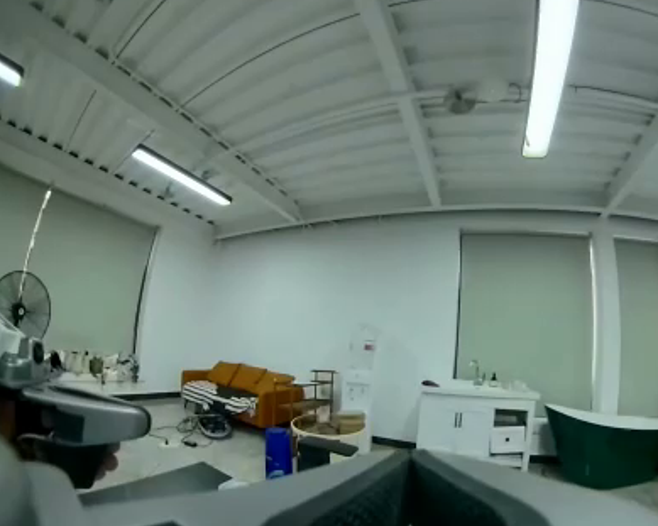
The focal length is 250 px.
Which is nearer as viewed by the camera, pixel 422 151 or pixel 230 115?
pixel 422 151

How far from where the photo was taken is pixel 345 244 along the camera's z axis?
11.648 feet

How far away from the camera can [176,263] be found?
4296 millimetres

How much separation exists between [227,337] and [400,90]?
4043 mm

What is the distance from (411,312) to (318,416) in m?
1.56

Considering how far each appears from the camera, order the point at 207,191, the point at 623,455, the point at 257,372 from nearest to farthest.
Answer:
the point at 623,455
the point at 207,191
the point at 257,372

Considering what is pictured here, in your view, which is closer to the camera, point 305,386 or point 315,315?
point 305,386

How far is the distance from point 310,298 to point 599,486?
3872 mm

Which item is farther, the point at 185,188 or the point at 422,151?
the point at 185,188

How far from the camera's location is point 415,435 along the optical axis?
2244mm

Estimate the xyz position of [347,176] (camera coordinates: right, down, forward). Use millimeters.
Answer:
(189, -1011, 3048)

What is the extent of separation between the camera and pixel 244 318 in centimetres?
404.9

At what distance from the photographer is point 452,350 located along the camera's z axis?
241.4 centimetres

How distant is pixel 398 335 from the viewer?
2.76m

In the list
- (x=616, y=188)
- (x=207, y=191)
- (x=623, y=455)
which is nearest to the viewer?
(x=623, y=455)

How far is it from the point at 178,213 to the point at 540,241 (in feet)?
17.65

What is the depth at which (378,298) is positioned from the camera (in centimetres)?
304.5

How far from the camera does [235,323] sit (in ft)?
13.50

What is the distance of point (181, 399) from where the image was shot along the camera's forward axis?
11.973ft

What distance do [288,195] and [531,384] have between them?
3850 mm

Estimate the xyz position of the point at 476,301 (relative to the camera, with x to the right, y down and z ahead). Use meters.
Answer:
(1.633, 0.391, 2.514)

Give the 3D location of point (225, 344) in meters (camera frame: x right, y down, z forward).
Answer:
(-1.740, 1.251, 4.123)

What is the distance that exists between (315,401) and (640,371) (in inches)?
149.11
